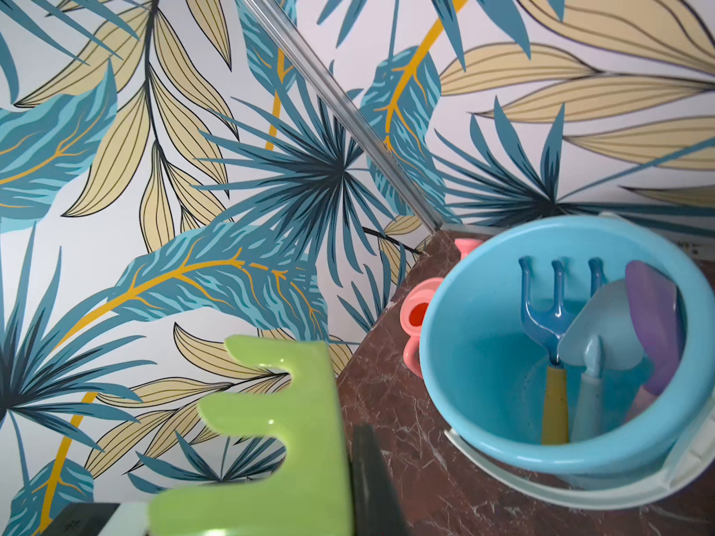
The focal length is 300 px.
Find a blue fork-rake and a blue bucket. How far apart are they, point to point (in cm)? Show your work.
Blue fork-rake: pixel (547, 325), depth ≈ 32.8 cm
Blue bucket: pixel (484, 362), depth ≈ 37.3 cm
Gap in the image plane ≈ 7.0 cm
Depth gap = 37.3 − 32.8 = 4.5 cm
Total distance = √(gap in the image plane² + depth gap²) = √(7.0² + 4.5²) = 8.3 cm
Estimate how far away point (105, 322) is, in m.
0.533
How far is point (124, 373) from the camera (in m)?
0.559
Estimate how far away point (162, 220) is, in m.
0.545
